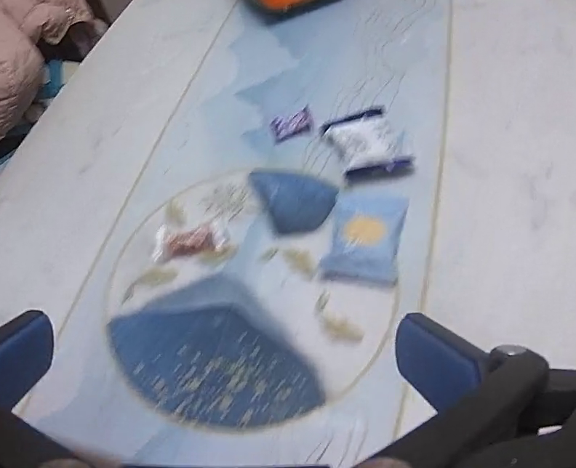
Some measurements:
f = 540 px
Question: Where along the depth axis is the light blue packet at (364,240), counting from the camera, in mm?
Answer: around 439 mm

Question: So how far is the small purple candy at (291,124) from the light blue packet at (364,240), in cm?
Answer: around 16.0 cm

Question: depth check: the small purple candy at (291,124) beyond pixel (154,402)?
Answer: yes

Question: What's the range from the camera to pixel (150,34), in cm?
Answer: around 68.7 cm

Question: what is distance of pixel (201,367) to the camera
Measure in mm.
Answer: around 409 mm

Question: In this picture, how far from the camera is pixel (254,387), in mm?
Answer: around 394 mm

